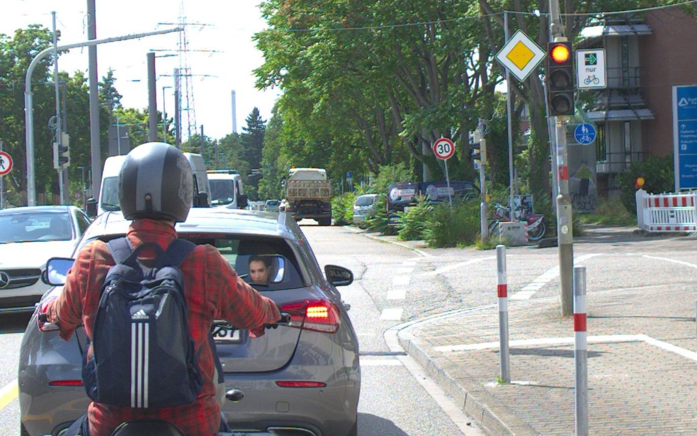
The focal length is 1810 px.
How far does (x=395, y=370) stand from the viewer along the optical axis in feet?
53.1

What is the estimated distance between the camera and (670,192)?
162 feet

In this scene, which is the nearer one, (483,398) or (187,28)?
(483,398)

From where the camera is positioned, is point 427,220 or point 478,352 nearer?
point 478,352

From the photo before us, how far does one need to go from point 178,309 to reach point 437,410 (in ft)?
26.0

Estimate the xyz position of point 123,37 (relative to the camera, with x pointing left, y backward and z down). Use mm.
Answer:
(5641, -45347, -4492)

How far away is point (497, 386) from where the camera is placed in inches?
532

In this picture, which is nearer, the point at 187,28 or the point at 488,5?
the point at 187,28

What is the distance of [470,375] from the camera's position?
14459 millimetres

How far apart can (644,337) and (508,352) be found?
1517mm

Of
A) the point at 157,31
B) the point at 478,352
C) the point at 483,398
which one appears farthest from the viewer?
the point at 157,31

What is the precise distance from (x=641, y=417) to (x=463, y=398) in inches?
111

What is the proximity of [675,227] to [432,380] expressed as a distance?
32.5m

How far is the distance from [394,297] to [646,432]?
588 inches

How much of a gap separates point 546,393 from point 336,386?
4.10m

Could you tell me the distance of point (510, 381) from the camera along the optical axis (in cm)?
1348

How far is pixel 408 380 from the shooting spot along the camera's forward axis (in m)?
15.3

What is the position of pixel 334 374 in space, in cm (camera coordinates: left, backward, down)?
(7, -912, 78)

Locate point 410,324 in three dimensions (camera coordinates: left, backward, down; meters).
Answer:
(-0.74, -21.51, 1.25)

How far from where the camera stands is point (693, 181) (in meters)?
52.4

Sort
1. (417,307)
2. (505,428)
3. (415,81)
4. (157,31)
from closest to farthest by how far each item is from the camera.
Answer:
(505,428)
(417,307)
(157,31)
(415,81)

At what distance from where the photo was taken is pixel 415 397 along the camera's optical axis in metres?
14.1

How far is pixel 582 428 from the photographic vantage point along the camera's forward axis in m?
11.0
